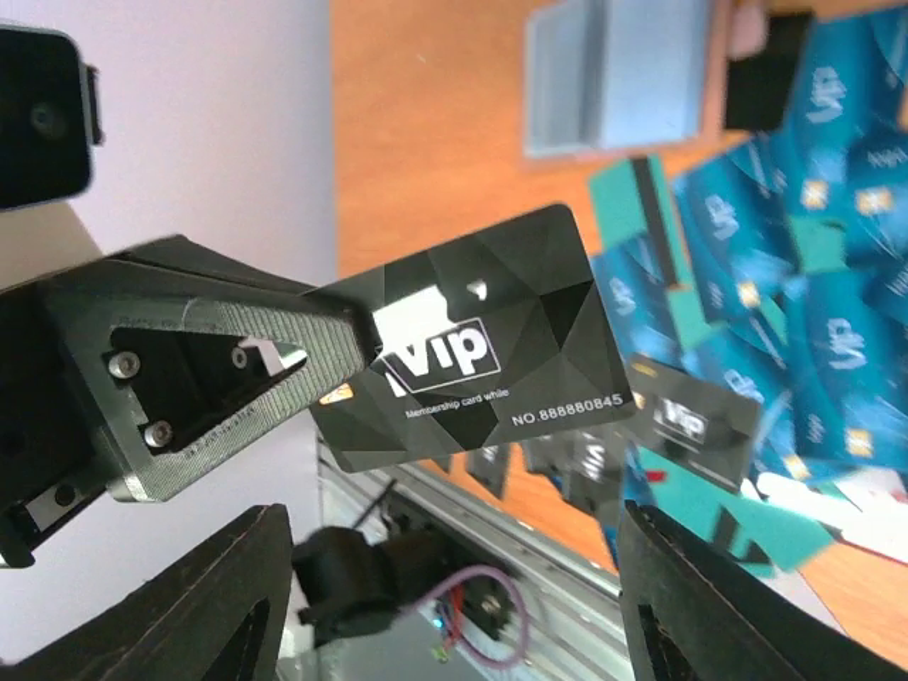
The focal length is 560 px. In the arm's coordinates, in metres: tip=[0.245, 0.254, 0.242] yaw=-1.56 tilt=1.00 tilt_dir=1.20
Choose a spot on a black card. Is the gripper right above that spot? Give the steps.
Black card: at (525, 365)
Going straight down, the gripper lands: right of the image
Gap right in the image ~ -0.023 m
Gap up in the image ~ 0.022 m
Image right, in the arm's axes = (cos(yaw), sin(yaw)) = (cos(-1.56), sin(-1.56)) = (0.011, -1.000)
Image up, in the arm's axes = (-sin(yaw), cos(yaw)) = (1.000, 0.011)
Move = gap right * image right + gap up * image up = -0.023 * (0.011, -1.000) + 0.022 * (1.000, 0.011) = (0.022, 0.023) m
New position = tip + move = (0.245, 0.254) + (0.022, 0.023) = (0.267, 0.277) m
Distance to move = sqrt(0.022**2 + 0.023**2) = 0.032 m
Lined up (within 0.02 m)? 0.032 >= 0.02, so no
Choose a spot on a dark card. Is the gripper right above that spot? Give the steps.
Dark card: at (487, 464)
Going straight down, the gripper lands: right of the image
Gap right in the image ~ -0.289 m
Gap up in the image ~ -0.127 m
Image right, in the arm's axes = (cos(yaw), sin(yaw)) = (cos(-1.56), sin(-1.56)) = (0.011, -1.000)
Image up, in the arm's axes = (-sin(yaw), cos(yaw)) = (1.000, 0.011)
Move = gap right * image right + gap up * image up = -0.289 * (0.011, -1.000) + (-0.127) * (1.000, 0.011) = (-0.130, 0.288) m
New position = tip + move = (0.245, 0.254) + (-0.130, 0.288) = (0.115, 0.542) m
Distance to move = sqrt((-0.130)**2 + 0.288**2) = 0.316 m
Lined up (within 0.02 m)? 0.316 >= 0.02, so no
